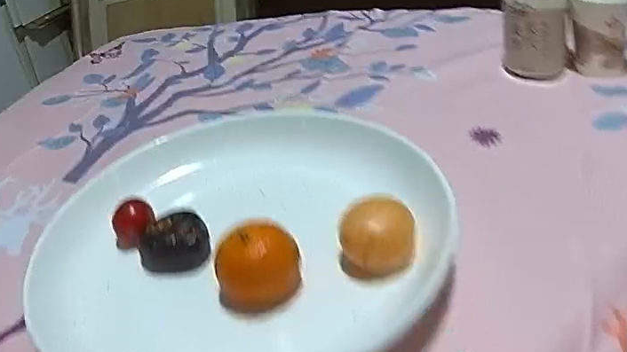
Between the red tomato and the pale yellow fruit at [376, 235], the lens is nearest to the pale yellow fruit.
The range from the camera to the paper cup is 43.8 centimetres.
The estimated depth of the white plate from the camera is 39.8 centimetres.
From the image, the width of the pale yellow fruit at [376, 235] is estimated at 4.2 centimetres.
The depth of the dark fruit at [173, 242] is 31.7 centimetres.
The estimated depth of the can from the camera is 45.2 centimetres.
